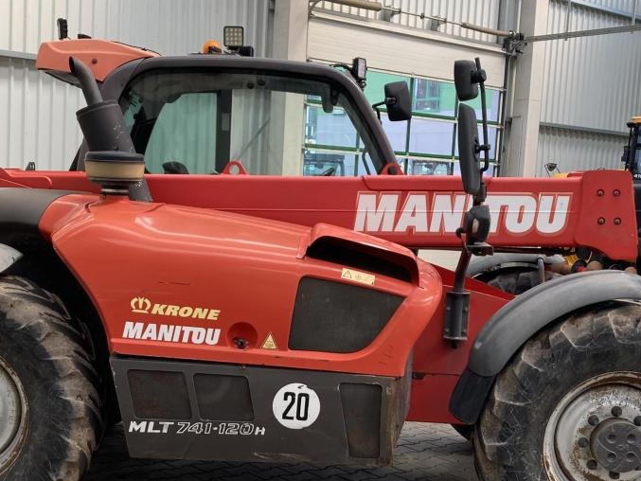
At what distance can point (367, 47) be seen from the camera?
17.5 m

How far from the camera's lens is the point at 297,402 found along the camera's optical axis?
148 inches

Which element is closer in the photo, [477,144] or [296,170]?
[477,144]

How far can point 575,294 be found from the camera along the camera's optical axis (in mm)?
3889

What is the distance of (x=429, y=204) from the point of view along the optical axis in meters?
4.47

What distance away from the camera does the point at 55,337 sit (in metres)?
3.82

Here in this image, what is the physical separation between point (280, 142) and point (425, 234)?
90 cm

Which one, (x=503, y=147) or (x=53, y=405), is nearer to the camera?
(x=53, y=405)

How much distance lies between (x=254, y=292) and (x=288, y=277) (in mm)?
142

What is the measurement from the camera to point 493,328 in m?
3.92

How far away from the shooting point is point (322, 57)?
16.8 meters

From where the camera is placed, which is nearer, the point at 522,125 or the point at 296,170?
the point at 296,170

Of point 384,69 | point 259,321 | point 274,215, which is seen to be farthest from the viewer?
point 384,69

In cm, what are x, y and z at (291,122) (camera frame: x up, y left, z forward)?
(59, 15, 492)

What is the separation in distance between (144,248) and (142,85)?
1388mm

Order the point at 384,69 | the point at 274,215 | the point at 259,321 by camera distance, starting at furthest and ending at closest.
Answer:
1. the point at 384,69
2. the point at 274,215
3. the point at 259,321

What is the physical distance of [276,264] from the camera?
3760 mm

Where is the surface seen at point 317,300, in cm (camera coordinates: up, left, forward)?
(-23, 1, 378)

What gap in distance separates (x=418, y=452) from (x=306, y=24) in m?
11.6

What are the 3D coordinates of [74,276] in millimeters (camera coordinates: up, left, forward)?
(-150, 1036, 4098)

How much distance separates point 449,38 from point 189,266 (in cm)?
1593

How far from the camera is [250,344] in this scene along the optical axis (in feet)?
12.4

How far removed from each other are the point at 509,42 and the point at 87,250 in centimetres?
1735
